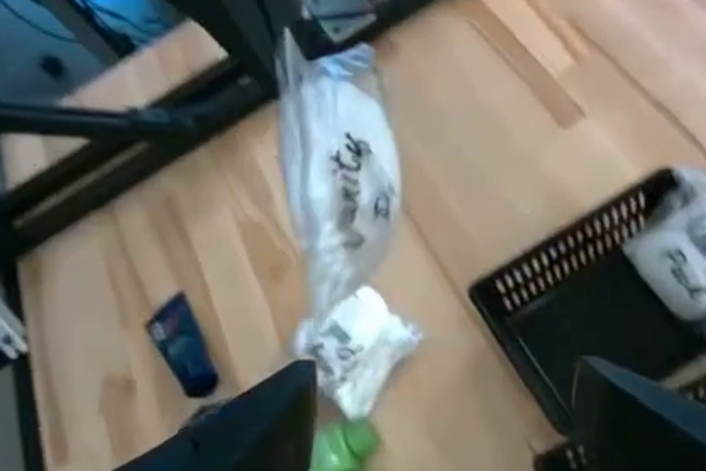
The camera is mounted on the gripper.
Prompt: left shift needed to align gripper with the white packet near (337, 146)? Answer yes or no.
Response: Yes.

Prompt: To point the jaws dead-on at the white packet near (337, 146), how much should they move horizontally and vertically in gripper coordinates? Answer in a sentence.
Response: Aligning the claw with the white packet near (337, 146) in the tool frame takes 3 centimetres left and 4 centimetres up.

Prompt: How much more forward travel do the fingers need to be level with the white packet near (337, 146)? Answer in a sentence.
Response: The remaining forward travel before the fingers are even with the white packet near (337, 146) is 9 centimetres.

